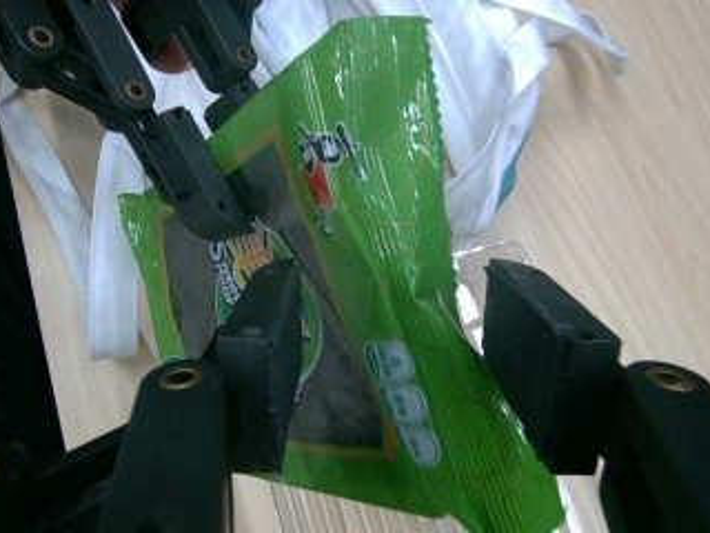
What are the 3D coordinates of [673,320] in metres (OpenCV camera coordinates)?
(0.220, 0.038, 0.333)

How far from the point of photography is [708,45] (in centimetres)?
39.8

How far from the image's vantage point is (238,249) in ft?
0.486

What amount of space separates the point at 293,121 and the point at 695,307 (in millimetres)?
345

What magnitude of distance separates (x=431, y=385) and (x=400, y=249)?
3.0 cm

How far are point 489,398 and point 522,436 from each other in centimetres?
1.2

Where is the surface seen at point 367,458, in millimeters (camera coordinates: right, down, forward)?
(3, 47, 119)

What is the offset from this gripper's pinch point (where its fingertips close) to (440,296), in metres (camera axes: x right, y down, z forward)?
(0.010, 0.000, -0.009)

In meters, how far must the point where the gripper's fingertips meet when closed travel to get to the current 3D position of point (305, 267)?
0.023

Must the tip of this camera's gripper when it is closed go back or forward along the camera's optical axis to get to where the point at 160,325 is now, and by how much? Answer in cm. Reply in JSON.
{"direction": "forward", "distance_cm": 7.6}

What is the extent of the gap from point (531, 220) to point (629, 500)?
0.971 feet

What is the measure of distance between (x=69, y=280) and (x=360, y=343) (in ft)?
0.857

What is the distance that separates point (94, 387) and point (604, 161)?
38.1 centimetres

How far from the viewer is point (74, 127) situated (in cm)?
32.4

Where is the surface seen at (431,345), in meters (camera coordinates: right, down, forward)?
(0.016, 0.017, 0.102)

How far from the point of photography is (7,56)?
0.383 ft

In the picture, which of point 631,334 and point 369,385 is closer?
point 369,385

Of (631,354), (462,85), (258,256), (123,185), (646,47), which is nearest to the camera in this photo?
(258,256)

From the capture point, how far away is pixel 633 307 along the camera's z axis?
0.332m

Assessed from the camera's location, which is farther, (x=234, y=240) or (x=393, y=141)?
(x=234, y=240)

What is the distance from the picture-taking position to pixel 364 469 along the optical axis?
12.1 cm

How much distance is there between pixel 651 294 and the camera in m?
0.336

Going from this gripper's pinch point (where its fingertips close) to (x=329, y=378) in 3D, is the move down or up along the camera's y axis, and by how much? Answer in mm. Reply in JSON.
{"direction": "down", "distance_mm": 22}

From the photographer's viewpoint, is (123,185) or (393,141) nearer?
(393,141)

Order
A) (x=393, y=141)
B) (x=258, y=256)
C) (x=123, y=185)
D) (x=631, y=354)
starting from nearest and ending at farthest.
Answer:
(x=393, y=141) → (x=258, y=256) → (x=123, y=185) → (x=631, y=354)

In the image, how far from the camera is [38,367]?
350 millimetres

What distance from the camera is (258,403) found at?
71 mm
